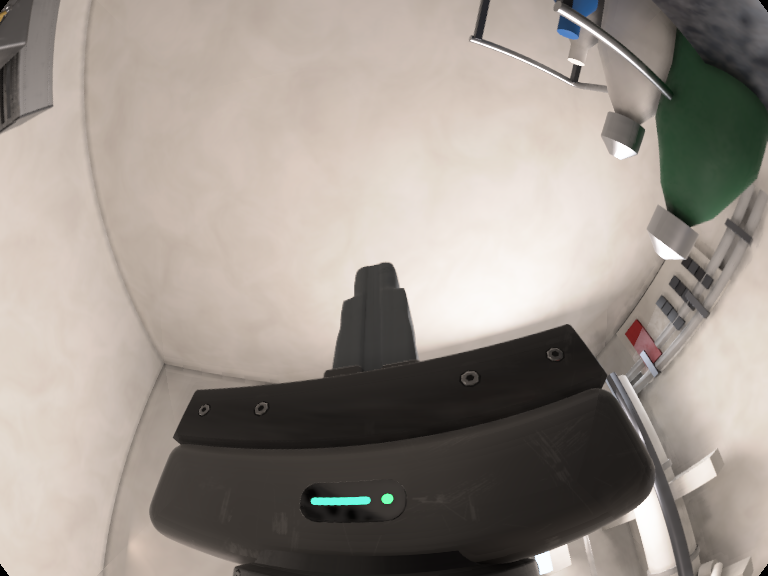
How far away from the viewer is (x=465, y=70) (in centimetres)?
97.5

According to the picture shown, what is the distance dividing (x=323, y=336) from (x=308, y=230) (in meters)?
0.819

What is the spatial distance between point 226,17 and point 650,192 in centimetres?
272.8

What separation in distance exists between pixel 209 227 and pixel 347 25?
1.247m

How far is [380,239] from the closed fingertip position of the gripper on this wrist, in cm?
137.9

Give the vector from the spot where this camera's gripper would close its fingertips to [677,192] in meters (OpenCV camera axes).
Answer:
(0.716, -0.228, 0.245)

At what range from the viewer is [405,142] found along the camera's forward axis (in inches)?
46.94

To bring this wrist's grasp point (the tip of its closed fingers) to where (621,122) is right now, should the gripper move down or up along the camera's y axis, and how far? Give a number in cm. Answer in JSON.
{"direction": "up", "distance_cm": 43.8}

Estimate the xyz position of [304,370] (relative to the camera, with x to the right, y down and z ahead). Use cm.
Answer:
(-64.8, 67.2, 219.6)

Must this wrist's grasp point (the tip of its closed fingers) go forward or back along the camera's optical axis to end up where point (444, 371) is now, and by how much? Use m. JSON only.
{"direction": "back", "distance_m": 0.092}

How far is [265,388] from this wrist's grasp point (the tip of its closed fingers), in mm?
94

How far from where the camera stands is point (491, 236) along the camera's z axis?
1530 mm

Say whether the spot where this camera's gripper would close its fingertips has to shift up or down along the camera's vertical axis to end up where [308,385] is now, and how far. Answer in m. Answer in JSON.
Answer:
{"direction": "down", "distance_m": 0.028}

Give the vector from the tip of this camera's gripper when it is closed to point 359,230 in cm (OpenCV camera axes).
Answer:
(-12.5, -29.7, 131.4)

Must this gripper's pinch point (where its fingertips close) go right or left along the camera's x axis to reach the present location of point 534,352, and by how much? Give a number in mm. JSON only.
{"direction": "right", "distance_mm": 37}

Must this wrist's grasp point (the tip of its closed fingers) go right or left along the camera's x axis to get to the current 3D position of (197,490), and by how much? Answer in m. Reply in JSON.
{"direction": "left", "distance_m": 0.038}

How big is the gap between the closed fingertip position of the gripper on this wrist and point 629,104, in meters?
0.859

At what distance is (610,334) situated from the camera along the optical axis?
89.79 inches

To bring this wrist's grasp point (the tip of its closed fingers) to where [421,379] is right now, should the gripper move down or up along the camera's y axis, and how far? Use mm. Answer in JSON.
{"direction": "down", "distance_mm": 24}

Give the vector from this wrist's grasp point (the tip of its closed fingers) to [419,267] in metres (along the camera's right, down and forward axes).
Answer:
(0.208, -0.115, 1.484)
